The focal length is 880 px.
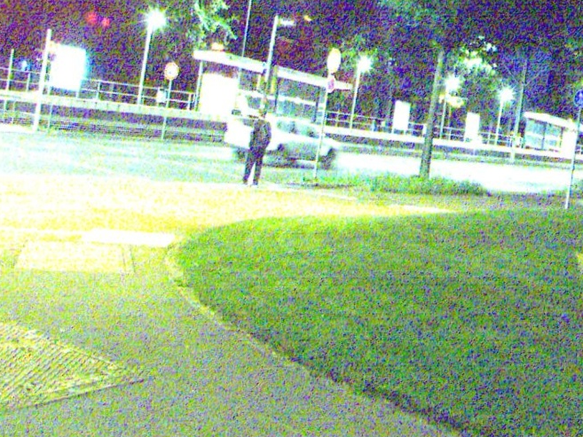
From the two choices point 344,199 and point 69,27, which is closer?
point 344,199

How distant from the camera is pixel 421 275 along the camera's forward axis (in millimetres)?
6898

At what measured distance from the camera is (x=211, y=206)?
1374 cm

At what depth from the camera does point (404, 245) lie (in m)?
8.15

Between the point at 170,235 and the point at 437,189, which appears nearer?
the point at 170,235

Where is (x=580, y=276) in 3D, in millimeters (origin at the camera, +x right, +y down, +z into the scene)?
(2204, 427, 6506)

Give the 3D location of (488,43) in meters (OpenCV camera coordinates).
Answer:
(5.96, -5.09, 25.68)

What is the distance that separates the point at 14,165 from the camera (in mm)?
19295

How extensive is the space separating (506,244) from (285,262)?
1.95 meters

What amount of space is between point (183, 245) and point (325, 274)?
250 cm

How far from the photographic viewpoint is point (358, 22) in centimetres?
7371

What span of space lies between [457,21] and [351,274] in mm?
17296

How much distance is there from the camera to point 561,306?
596 centimetres

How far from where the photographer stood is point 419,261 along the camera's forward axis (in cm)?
736

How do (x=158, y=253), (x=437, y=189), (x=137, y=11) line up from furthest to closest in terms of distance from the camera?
(x=137, y=11) > (x=437, y=189) > (x=158, y=253)

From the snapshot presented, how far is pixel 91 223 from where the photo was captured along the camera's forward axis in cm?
1052

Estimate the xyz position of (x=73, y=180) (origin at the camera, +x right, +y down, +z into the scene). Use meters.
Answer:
(-3.91, -0.70, 16.61)

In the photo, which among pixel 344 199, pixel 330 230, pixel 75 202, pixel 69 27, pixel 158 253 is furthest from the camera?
pixel 69 27

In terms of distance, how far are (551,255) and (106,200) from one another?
7.93m

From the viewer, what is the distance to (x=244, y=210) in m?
13.7

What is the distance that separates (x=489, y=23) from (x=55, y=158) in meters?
11.5

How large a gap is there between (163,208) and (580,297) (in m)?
7.81

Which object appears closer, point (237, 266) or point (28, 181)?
point (237, 266)
